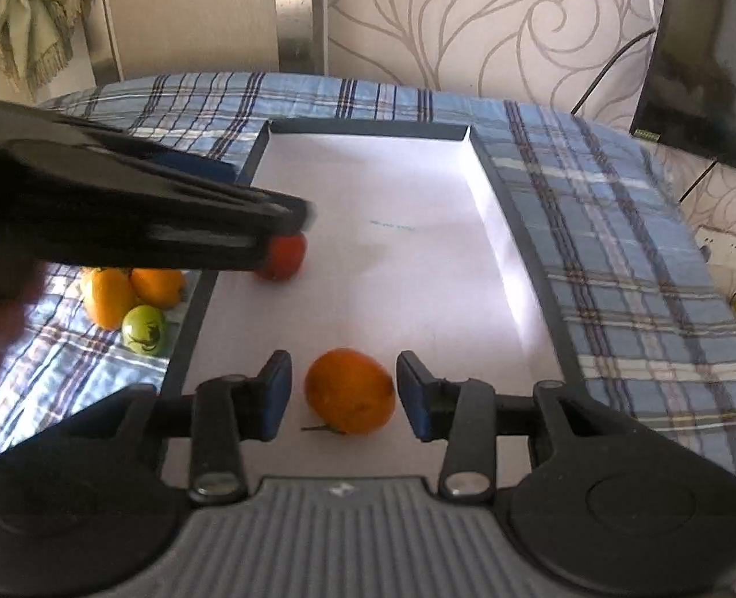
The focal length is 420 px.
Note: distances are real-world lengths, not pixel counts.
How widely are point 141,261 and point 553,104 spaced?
0.63 metres

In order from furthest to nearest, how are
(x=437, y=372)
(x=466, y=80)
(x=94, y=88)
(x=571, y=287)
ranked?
(x=466, y=80), (x=94, y=88), (x=571, y=287), (x=437, y=372)

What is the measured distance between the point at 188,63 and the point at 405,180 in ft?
1.40

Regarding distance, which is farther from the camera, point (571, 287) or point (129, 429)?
point (571, 287)

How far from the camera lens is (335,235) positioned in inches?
11.06

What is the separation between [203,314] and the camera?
7.61 inches

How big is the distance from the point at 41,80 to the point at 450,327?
0.68 m

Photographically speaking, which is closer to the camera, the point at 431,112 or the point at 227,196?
the point at 227,196

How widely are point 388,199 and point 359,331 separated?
0.12 metres

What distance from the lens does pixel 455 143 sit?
1.095ft

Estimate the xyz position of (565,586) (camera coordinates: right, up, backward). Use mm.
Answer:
(24, -35, -39)

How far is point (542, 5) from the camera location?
1.444 ft

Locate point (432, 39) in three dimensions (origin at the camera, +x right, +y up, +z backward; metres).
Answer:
(0.094, 0.354, -0.507)

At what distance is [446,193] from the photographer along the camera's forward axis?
1.049 feet

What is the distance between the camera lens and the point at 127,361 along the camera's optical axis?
207mm

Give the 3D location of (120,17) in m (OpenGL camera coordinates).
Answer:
(-0.370, 0.416, -0.456)

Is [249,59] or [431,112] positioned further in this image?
[249,59]

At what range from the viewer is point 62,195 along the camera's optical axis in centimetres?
7.4

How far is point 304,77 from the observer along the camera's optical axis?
43.0cm

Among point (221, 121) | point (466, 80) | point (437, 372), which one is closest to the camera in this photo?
point (437, 372)

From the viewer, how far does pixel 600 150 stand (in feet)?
1.27

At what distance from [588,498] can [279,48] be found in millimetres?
584

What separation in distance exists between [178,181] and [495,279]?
203mm
